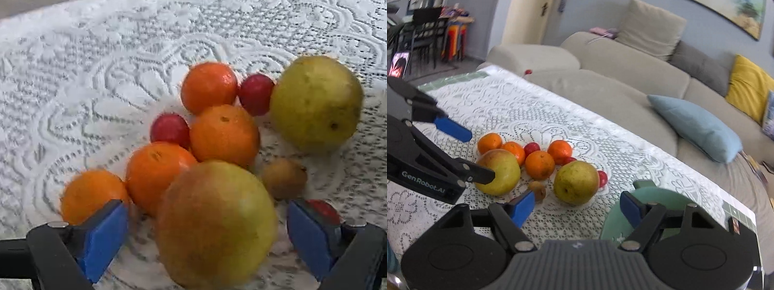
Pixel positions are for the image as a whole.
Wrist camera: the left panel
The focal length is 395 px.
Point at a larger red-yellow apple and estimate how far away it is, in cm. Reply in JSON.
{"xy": [216, 225], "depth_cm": 17.7}
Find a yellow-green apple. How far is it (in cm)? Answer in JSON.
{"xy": [316, 102], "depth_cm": 23.7}
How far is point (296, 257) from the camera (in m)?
0.215
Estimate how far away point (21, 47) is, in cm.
41.9
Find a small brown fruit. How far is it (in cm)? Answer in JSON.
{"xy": [285, 179], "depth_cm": 23.5}
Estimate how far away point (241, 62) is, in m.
0.362
